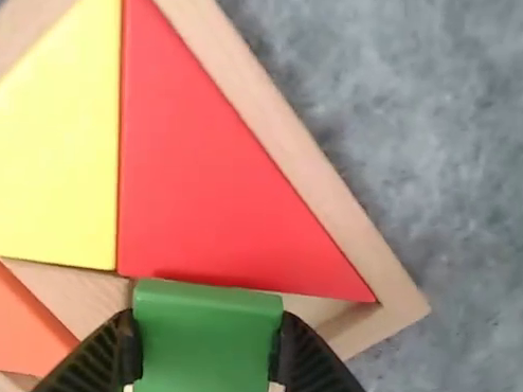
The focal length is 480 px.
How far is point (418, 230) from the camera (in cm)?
13.5
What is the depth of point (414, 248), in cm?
13.8
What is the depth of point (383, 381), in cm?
16.1
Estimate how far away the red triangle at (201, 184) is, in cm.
12.5
